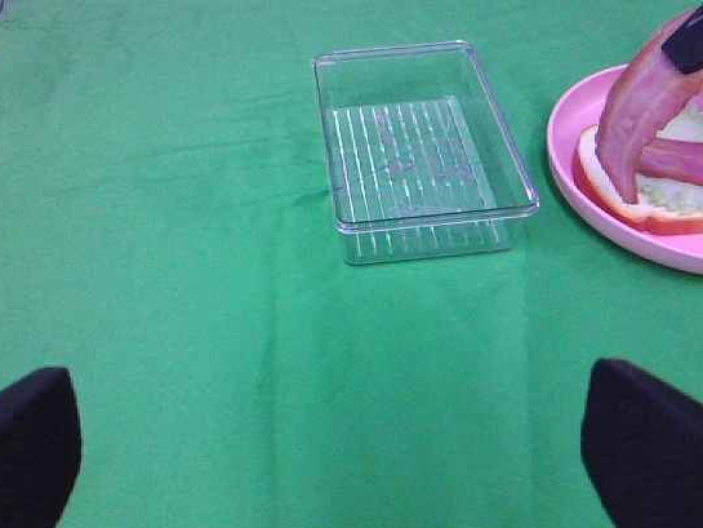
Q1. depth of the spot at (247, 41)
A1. 60.8 cm or so.

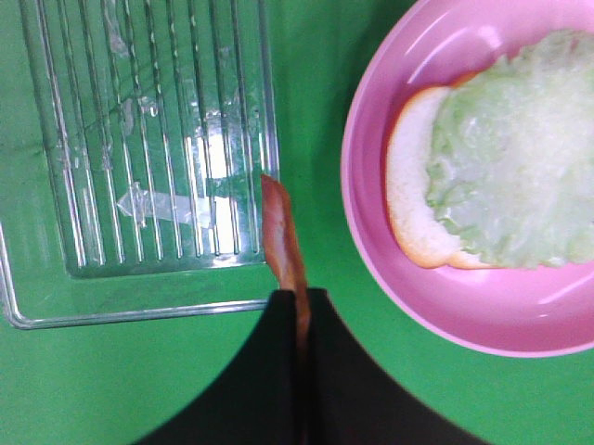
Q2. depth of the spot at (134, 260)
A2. 26.5 cm or so.

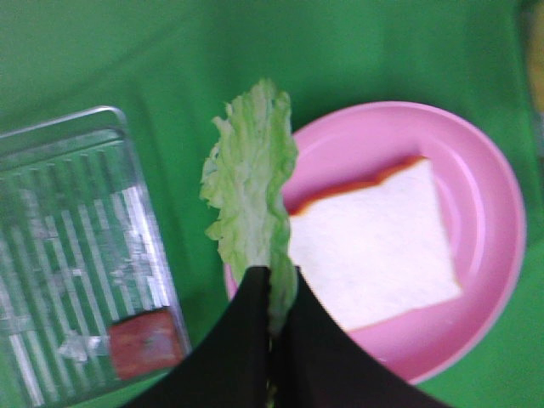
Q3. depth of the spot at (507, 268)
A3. 30.5 cm or so.

